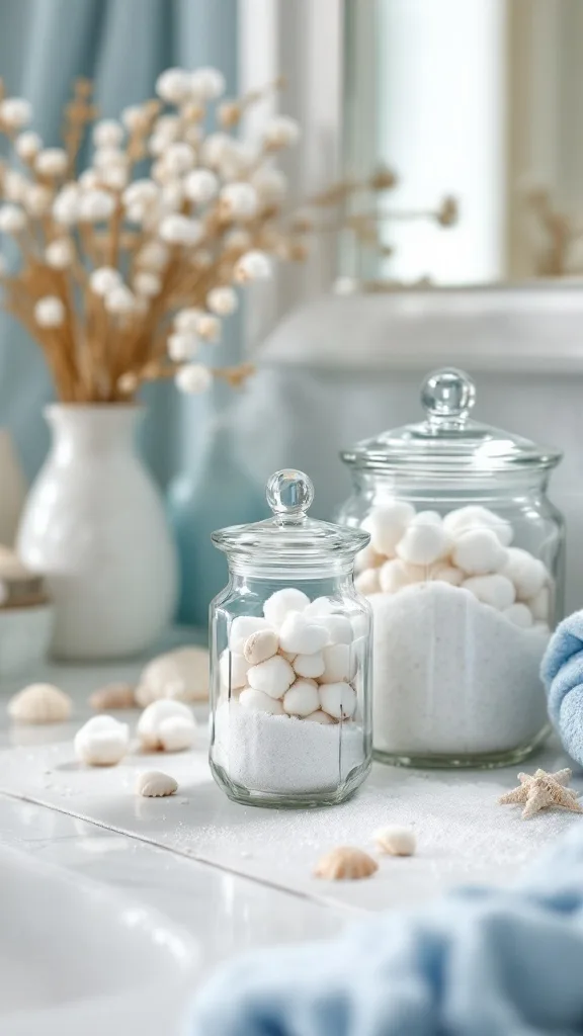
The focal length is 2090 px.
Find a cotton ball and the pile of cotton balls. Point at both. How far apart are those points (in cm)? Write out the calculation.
Cotton ball: at (478, 521), depth ~ 107.6 cm
Pile of cotton balls: at (454, 558), depth ~ 106.2 cm
Offset across the image ~ 2.3 cm
Depth offset = 107.6 - 106.2 = 1.4 cm
Straight-line distance = sqrt(offset across the image**2 + depth offset**2) = sqrt(2.3**2 + 1.4**2) = 2.7 cm
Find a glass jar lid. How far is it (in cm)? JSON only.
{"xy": [448, 437], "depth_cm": 108.8}
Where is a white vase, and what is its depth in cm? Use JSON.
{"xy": [98, 535], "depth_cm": 130.9}
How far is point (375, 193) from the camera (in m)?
1.306
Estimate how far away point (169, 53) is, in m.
1.470
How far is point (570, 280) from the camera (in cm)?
118.8
